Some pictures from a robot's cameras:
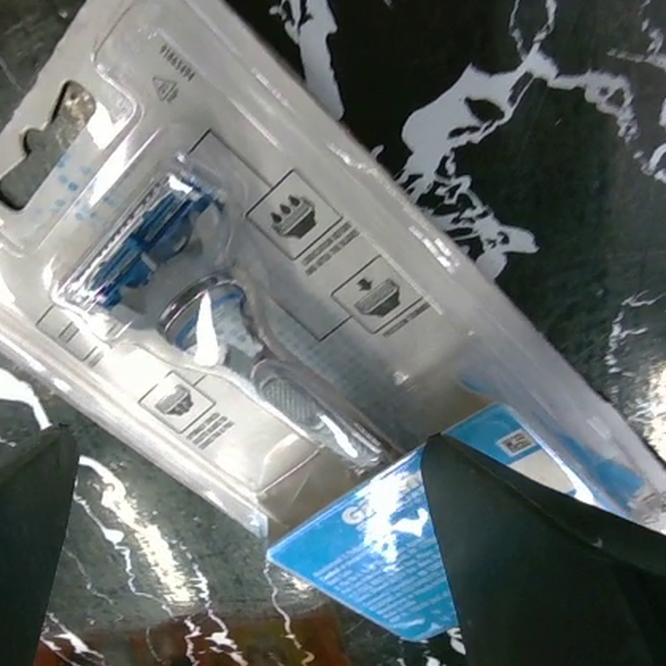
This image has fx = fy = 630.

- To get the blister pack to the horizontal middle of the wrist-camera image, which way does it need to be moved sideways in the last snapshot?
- Right.
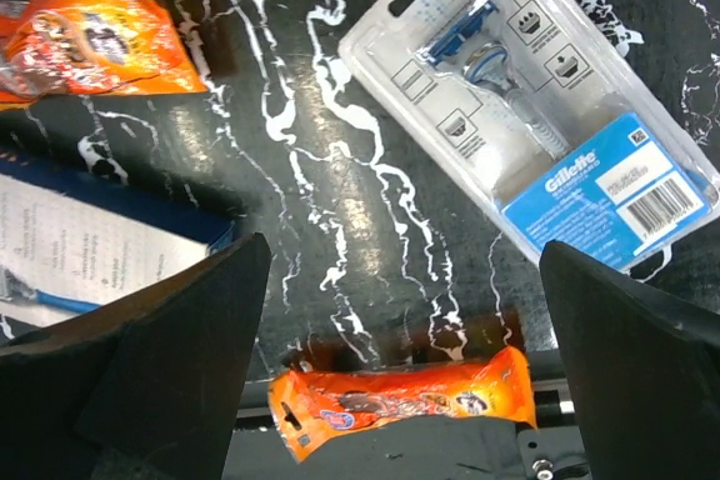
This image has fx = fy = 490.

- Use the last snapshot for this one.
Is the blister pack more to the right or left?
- Right.
